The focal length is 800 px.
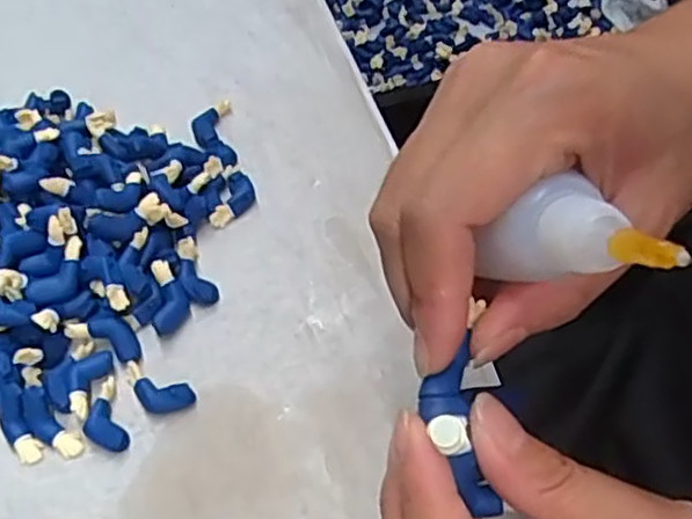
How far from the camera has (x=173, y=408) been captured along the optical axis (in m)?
0.28

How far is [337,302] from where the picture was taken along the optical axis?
0.31 metres

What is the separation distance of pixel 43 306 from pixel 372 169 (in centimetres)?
14.7

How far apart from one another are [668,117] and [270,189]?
18.8 cm

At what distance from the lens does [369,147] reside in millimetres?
355

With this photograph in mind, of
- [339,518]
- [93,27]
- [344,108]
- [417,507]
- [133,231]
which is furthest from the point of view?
[93,27]

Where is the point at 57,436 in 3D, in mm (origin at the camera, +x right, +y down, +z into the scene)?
(-100, 61, 273)

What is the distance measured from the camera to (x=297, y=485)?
261mm

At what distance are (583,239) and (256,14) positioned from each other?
303 mm

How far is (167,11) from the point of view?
426 millimetres

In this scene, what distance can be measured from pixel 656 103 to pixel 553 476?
8.9 centimetres

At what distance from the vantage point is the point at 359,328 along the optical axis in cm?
29.9

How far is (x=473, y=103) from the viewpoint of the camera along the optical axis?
0.613ft

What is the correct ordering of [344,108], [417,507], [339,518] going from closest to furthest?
[417,507], [339,518], [344,108]

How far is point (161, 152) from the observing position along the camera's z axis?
352 mm

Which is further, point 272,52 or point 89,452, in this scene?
point 272,52

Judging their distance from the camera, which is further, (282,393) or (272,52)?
(272,52)

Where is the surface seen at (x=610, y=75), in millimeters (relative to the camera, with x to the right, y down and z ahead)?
(59, -41, 180)

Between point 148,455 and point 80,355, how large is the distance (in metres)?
0.05

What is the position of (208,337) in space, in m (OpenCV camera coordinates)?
(-0.052, 0.030, 0.300)

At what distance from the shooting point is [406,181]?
7.54 inches

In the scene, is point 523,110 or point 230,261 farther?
point 230,261

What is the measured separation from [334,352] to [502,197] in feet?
0.44
